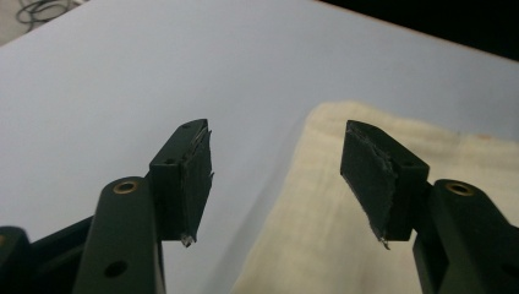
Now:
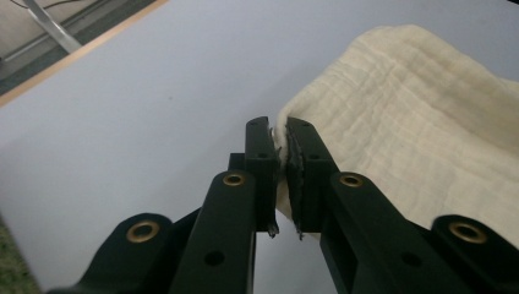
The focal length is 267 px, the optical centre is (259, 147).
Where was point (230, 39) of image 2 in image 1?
[39, 128]
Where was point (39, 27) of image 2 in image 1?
out of view
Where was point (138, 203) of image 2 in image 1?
out of view
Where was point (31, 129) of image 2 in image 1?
out of view
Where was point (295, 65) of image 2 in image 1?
[132, 164]
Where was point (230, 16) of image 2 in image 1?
[51, 90]
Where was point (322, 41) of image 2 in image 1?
[181, 116]
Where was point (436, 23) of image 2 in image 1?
[340, 75]
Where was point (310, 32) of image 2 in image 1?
[164, 104]
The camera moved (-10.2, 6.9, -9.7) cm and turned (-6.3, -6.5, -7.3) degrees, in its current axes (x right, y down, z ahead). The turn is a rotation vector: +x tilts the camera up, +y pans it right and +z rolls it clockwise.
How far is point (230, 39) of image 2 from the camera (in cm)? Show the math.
Same point in image 1: (39, 128)
Lens distortion: small
With the camera's turn undone = (39, 128) rotated by (6.3, 6.5, 7.3) degrees = (88, 77)
Disparity in x = 88 - 230 = -142 px
Pixels from centre = 88 - 259 = -171 px
Depth = (focal length * move right - pixels from centre * move ahead) / disparity = (267 * (-10.2) - (-171) * (-9.7)) / (-142) = (-2723.4 - 1658.7) / (-142) = -4382.1 / (-142) = 30.9 cm
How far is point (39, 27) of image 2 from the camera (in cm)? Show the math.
Same point in image 1: out of view, so can't triangulate
Depth by eye: about 134.3 cm
